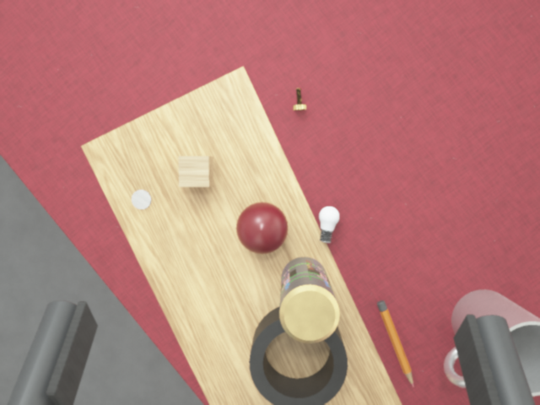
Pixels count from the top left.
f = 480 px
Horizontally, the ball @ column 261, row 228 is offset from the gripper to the left.
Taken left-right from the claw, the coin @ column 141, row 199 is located 0.159 m left.
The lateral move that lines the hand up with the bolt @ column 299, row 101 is 0.018 m right.
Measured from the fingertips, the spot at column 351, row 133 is 0.432 m away.
